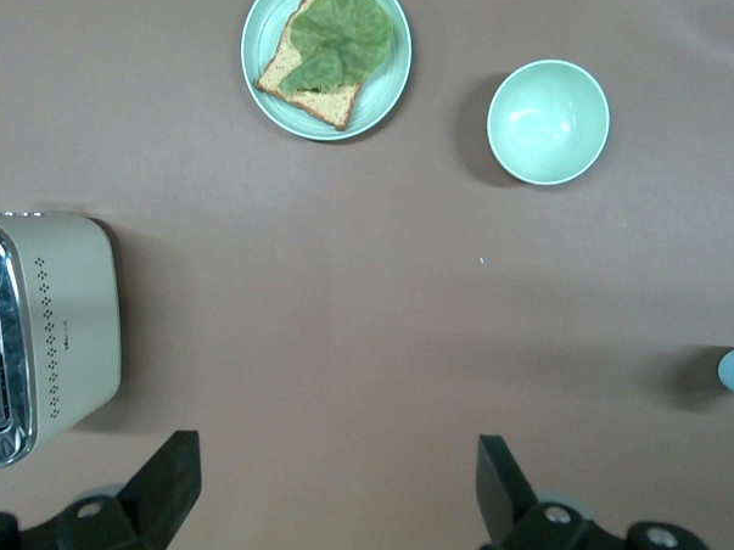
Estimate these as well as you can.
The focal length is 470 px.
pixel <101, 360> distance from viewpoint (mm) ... 565
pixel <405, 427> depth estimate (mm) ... 626
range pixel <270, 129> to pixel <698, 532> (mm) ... 780
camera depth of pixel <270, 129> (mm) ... 587
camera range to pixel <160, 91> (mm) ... 586
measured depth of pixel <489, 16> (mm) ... 563
